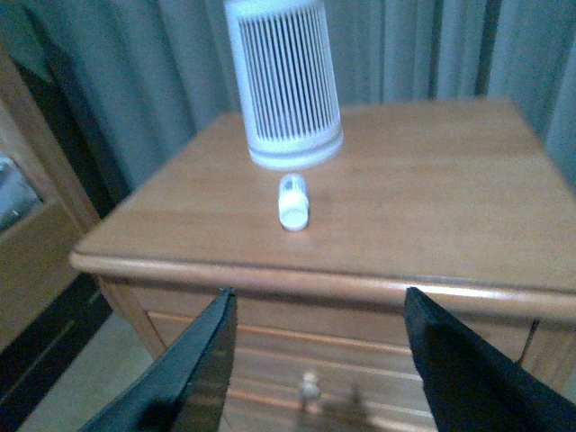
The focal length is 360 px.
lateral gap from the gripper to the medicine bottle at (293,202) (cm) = 0.4 to the left
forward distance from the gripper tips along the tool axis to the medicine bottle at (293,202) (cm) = 21.0
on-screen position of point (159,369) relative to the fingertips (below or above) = below
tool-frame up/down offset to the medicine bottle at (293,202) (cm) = 7.7 down
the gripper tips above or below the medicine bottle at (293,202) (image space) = below
